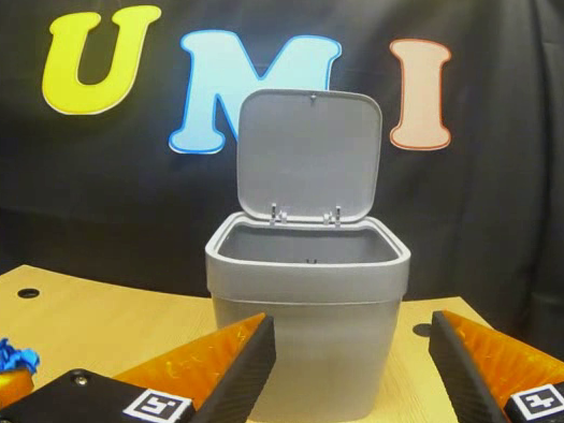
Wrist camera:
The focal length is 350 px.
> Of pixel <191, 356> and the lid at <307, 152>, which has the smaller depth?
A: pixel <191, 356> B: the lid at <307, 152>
A
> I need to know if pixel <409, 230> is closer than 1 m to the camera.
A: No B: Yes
B
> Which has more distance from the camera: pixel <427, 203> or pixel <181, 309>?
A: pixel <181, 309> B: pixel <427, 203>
B
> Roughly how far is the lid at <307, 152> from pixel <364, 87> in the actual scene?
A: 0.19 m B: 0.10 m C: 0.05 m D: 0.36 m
D
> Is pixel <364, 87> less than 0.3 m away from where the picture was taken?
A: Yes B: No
B
